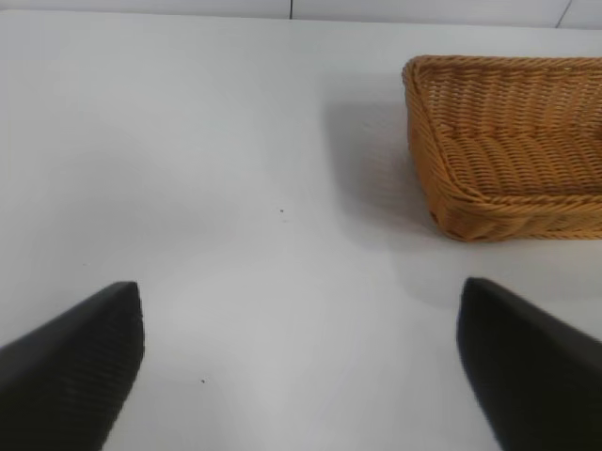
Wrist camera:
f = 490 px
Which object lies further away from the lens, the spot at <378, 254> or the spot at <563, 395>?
That would be the spot at <378, 254>.
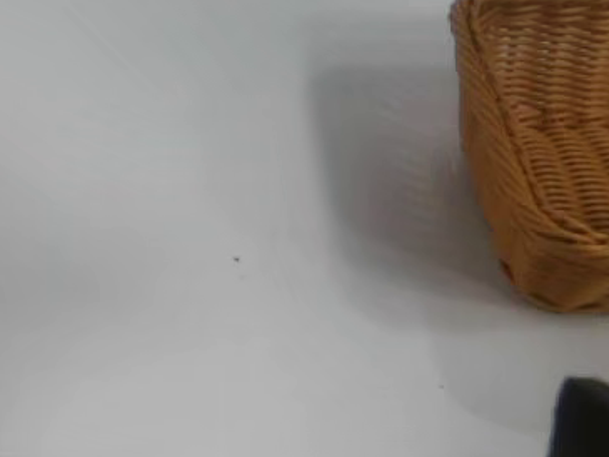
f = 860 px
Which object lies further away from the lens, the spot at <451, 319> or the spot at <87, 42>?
That would be the spot at <87, 42>.
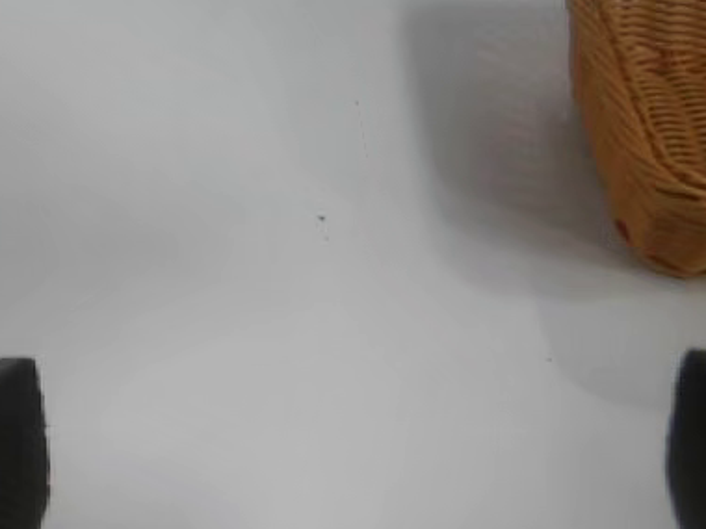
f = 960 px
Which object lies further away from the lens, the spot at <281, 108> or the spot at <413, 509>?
That would be the spot at <281, 108>.
